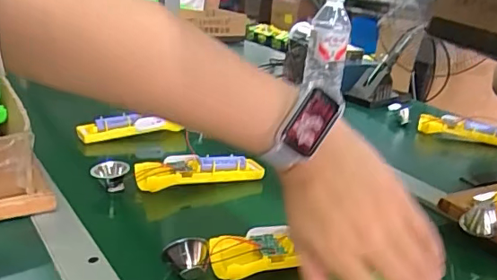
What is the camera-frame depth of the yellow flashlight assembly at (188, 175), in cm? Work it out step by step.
Opposite edges: (99, 179), (261, 165)
True size across the line of sight ≈ 20.8 cm
Size in pixels = sqrt((261 - 99)^2 + (179 - 165)^2) = 163 px
Focal length ≈ 510 px
Depth = focal length * true size / size in pixels = 510 * 20.8 / 163 = 65.1 cm
